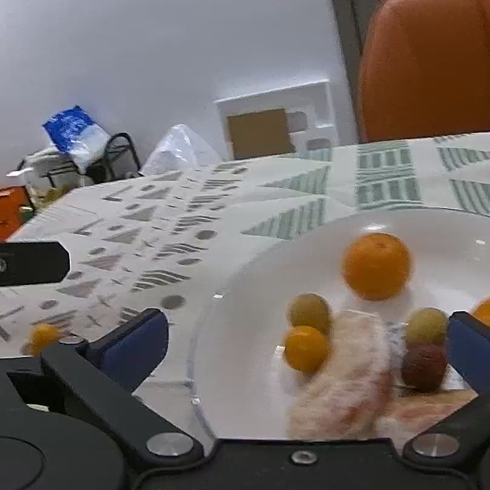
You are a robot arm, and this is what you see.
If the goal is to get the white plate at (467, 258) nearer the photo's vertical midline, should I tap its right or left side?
Right.

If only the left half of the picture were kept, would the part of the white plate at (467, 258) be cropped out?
Yes.

